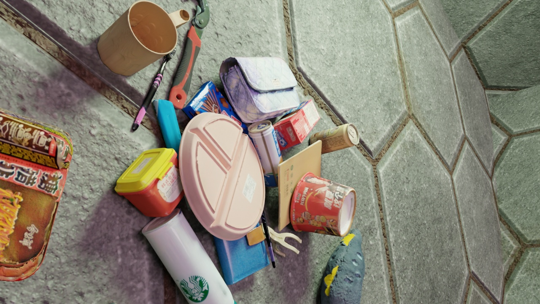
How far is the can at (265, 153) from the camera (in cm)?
79.7
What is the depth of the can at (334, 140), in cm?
97.8
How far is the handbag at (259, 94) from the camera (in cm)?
83.3
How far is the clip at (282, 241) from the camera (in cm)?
79.3
